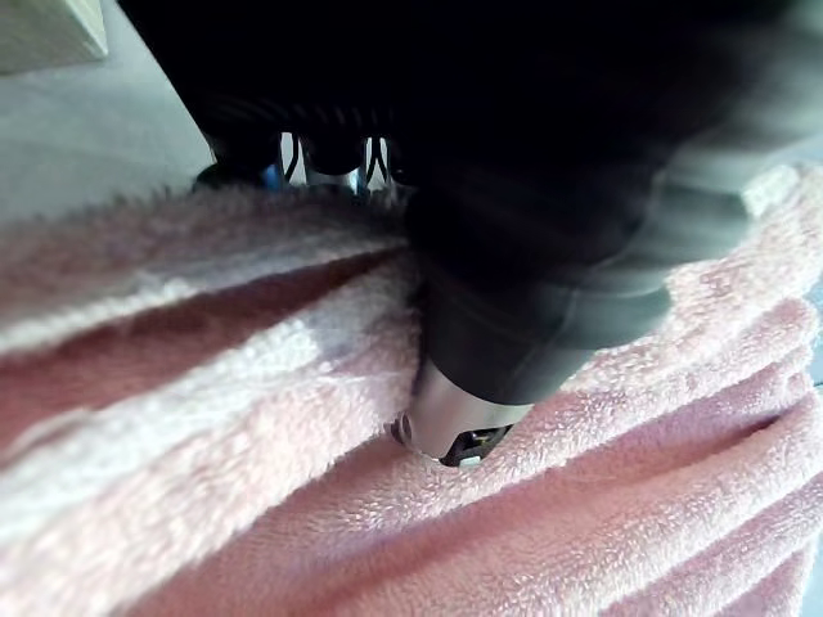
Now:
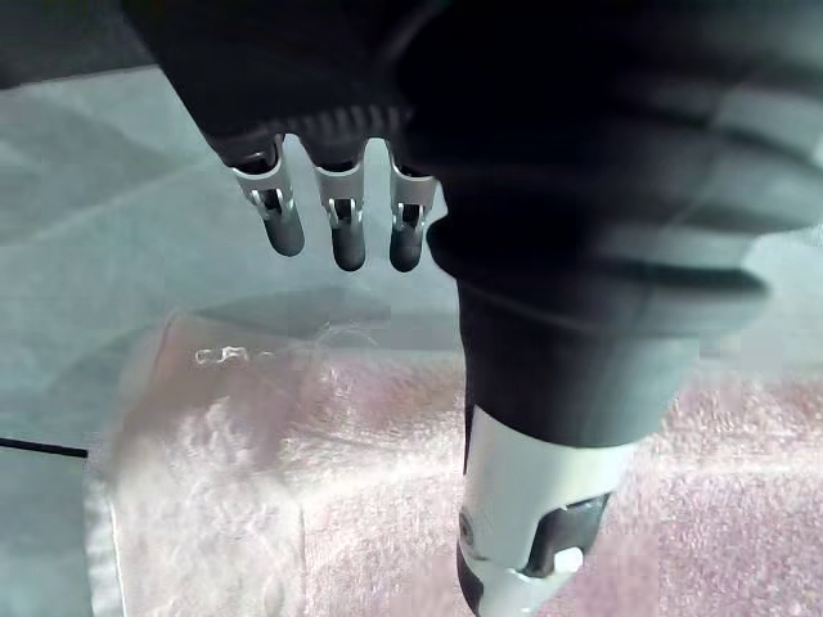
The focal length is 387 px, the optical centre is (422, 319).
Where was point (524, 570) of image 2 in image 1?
on the gripper
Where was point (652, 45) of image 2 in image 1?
on the gripper
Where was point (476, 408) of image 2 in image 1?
on the gripper
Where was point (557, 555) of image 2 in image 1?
on the gripper
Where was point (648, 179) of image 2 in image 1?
on the gripper
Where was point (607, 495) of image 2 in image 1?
on the gripper
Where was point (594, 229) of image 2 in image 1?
on the gripper
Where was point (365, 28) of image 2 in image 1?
on the gripper
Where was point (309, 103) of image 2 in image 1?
on the gripper
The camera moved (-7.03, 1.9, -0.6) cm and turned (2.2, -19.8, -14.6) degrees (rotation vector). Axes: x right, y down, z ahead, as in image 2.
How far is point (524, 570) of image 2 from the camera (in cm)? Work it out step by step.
In image 1: it moves with the camera, so can't triangulate
Depth ≈ 8.5 cm
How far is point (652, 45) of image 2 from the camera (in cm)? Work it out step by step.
In image 1: it moves with the camera, so can't triangulate
Depth ≈ 4.0 cm
